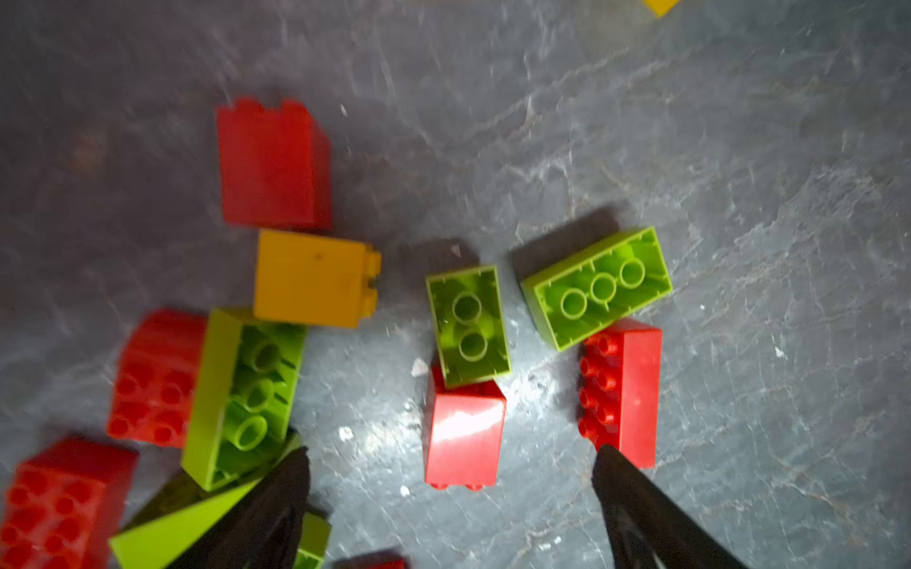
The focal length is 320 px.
1. In the camera's view, which direction should the gripper travel to get farther from the yellow brick seen at (314,273), left or right?
right
2. Would the lime green brick seen at (251,350) be right of centre in a horizontally flipped copy of this image?
yes
